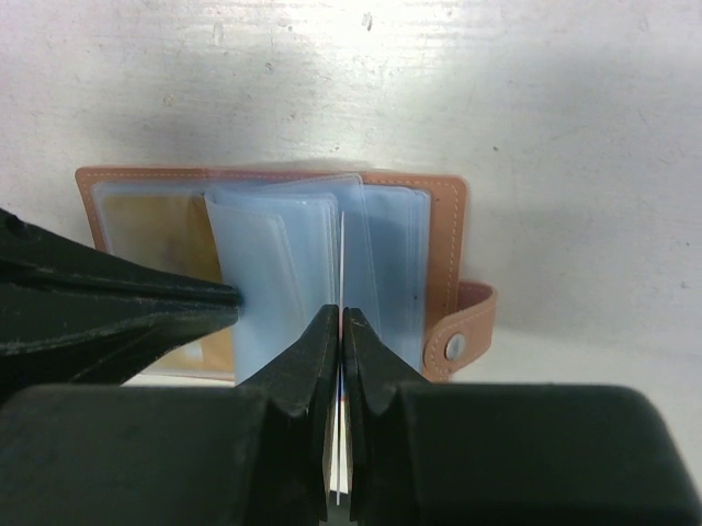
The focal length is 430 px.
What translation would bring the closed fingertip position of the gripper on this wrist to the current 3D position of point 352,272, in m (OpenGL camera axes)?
(0.004, 0.015, -0.015)

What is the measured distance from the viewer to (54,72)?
169 mm

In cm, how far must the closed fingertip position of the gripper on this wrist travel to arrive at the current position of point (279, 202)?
4.5

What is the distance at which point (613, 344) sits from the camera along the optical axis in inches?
6.42

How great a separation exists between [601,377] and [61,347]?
0.192 metres

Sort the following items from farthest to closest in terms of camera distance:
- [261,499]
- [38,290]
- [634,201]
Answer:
[634,201]
[38,290]
[261,499]

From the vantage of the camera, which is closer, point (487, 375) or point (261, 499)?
point (261, 499)

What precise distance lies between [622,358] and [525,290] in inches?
1.85

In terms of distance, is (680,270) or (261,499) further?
(680,270)

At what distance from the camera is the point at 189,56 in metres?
0.155

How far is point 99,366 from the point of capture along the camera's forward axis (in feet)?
0.474

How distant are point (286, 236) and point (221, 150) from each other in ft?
0.149

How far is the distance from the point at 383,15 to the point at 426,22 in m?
0.014

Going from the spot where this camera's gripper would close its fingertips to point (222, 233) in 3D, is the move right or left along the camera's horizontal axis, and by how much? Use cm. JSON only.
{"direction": "left", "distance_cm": 4.5}

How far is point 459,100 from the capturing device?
142 millimetres

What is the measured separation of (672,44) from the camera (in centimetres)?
12.4

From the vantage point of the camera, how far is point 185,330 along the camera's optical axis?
159mm

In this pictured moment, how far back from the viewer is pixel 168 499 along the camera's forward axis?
0.028m

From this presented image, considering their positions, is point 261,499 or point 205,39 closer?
point 261,499

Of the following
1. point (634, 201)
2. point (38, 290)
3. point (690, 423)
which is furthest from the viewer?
point (690, 423)

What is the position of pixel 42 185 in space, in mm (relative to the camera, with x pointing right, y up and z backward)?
(-138, 34, -192)

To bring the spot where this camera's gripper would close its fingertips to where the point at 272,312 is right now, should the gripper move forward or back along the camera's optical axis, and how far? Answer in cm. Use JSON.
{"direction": "forward", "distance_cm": 2.1}

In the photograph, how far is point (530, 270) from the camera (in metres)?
0.159

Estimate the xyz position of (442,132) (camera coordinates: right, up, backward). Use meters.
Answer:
(0.032, 0.044, -0.147)

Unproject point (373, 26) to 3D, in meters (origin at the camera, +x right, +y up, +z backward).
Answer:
(0.008, 0.076, -0.139)

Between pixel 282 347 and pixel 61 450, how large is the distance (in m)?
0.149
